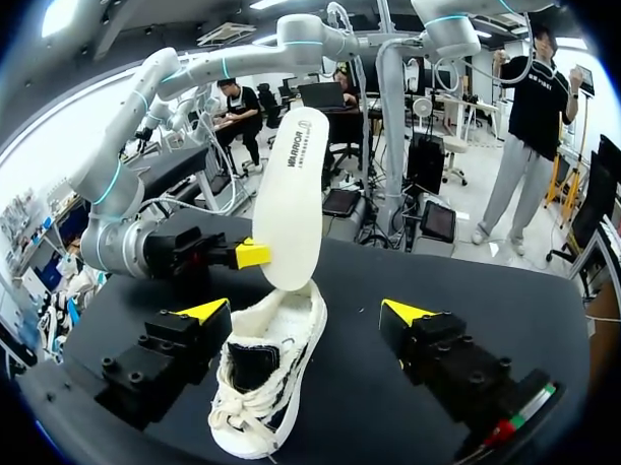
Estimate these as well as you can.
camera depth of the shoe at (265, 386) (centimeters): 15
distance from camera to the insole at (292, 197) (centimeters): 24
d_depth(the spot at pixel (163, 138), the spot at pixel (419, 146)) (centimeters): 186
the spot at pixel (375, 237) depth (centimeters): 126
the spot at pixel (329, 254) distance to camera (centimeters): 39
